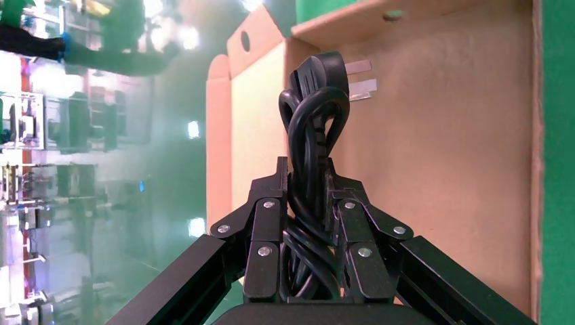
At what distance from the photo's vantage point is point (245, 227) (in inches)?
4.39

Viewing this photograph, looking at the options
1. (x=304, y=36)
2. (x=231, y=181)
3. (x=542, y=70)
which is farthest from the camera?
(x=231, y=181)

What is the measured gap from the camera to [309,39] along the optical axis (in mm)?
283

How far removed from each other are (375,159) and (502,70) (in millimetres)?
116

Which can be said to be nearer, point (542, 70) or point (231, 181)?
point (542, 70)

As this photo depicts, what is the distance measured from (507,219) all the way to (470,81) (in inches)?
4.19

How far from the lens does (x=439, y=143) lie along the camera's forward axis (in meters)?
0.240

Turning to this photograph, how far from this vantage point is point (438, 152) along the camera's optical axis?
24.1cm

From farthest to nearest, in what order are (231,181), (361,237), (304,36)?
(231,181), (304,36), (361,237)

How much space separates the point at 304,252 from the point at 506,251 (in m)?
0.168

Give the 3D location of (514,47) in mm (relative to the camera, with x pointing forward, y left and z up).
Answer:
(206, -159, 84)

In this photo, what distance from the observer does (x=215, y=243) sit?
10.2cm

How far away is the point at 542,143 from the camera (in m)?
0.197

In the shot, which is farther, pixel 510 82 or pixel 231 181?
pixel 231 181

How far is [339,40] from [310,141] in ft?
0.569

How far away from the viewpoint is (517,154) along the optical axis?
20.7 cm

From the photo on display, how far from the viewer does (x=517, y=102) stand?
0.206m

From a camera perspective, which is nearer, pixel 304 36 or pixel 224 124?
pixel 304 36

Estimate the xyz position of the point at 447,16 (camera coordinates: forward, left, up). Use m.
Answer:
(0.233, -0.127, 0.119)

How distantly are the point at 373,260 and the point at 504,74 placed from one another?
199mm

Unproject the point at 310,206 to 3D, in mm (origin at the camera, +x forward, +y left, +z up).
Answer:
(150, -11, -20)

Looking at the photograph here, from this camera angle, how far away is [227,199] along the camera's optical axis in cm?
41.8

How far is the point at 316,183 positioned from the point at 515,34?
0.611 feet
